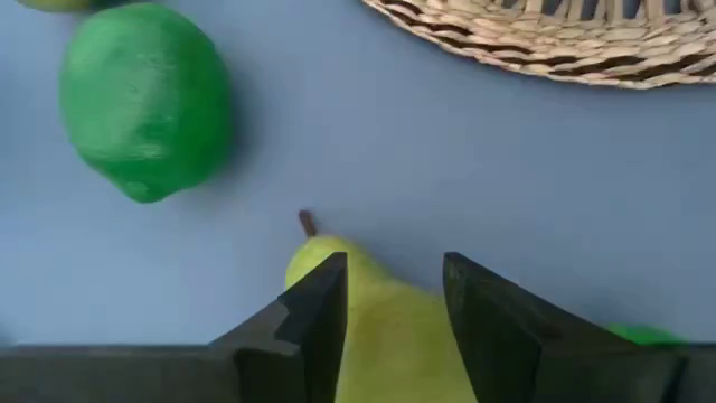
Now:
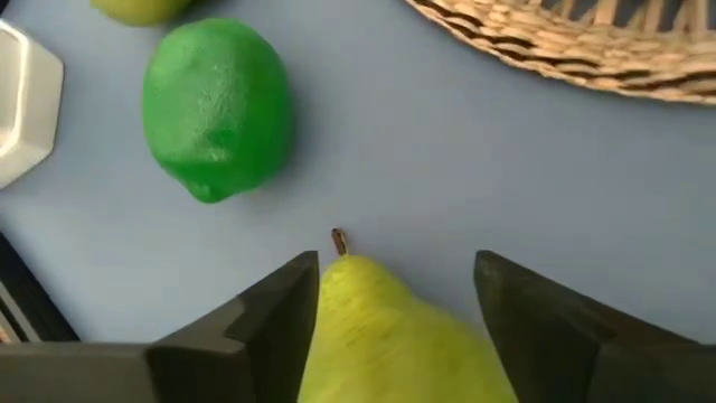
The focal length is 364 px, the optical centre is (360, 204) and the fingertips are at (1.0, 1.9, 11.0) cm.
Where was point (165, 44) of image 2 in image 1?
[84, 29]
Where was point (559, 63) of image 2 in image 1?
[495, 49]
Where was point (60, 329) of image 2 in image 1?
out of view
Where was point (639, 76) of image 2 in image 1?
[566, 61]
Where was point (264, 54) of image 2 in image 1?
[197, 42]
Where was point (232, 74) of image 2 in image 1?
[162, 63]
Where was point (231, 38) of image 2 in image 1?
[158, 24]
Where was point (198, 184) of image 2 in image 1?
[132, 182]
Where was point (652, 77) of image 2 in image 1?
[577, 62]
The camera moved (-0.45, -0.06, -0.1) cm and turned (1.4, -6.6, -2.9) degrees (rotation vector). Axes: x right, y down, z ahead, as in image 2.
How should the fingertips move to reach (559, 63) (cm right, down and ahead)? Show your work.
In image 1: (495, 49)
Lens distortion: small
With the camera's turn undone = (495, 49) rotated by (-1.4, 6.6, 2.9) degrees = (551, 60)
Disparity in x = 551 - 559 = -8 px, too small to triangulate
Depth by eye ≈ 15.7 cm
Right of the camera ≈ 8.7 cm
Down from the camera ≈ -6.2 cm
From the fingertips = (right, down, depth) - fingertips = (8.7, -6.2, 15.7) - (1.0, 1.9, 11.0) = (7.7, -8.1, 4.7) cm
Between the fingers? no
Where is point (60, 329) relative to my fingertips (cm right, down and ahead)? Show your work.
In image 1: out of view, so can't triangulate
Depth by eye ≈ 22.7 cm
Right of the camera ≈ -19.0 cm
Down from the camera ≈ 7.9 cm
From the fingertips = (right, down, depth) - fingertips = (-19.0, 7.9, 22.7) - (1.0, 1.9, 11.0) = (-20.0, 6.0, 11.7) cm
Between the fingers? no
